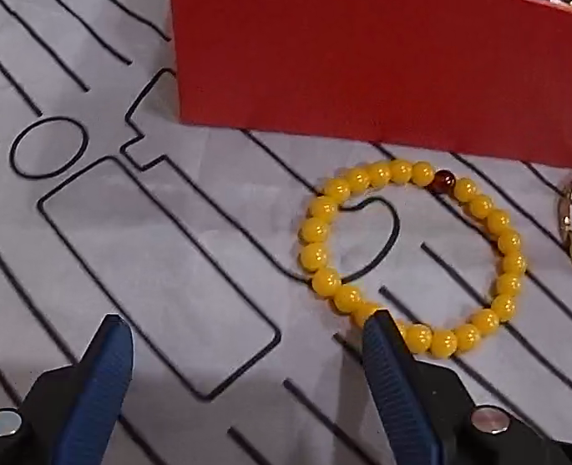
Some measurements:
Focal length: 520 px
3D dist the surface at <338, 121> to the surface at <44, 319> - 10 centimetres
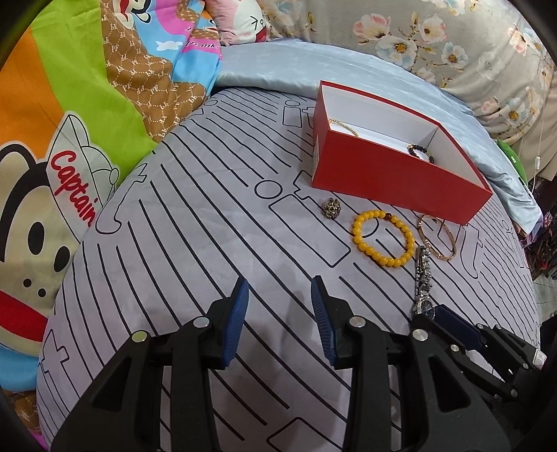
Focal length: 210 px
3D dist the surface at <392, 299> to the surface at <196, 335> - 15 centimetres
